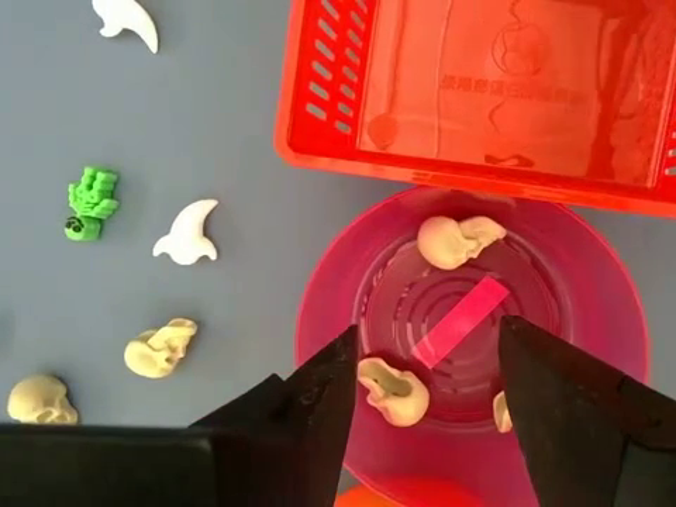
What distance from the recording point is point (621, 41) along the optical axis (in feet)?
0.56

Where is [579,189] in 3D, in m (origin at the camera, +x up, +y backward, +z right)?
(0.019, -0.131, 0.072)

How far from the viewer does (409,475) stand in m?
0.19

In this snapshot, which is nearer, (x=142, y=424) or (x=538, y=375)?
(x=538, y=375)

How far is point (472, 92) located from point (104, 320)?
0.20 m

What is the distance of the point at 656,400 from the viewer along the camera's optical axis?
2.38 inches

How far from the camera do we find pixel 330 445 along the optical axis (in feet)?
0.24

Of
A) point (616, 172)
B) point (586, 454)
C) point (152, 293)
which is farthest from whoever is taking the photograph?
point (152, 293)

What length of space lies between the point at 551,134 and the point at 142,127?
0.597ft

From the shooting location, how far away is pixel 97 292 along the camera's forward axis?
232 mm

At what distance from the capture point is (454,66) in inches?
7.32

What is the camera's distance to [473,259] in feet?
0.62

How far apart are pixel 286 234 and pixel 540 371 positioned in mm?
147

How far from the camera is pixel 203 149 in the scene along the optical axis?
0.702ft

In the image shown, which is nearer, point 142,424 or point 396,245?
point 396,245

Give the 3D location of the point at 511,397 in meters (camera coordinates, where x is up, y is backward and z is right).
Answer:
(-0.030, -0.090, 0.036)

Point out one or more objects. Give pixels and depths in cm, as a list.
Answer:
- pink bowl (597, 304): 15.9 cm

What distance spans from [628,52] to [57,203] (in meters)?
0.26
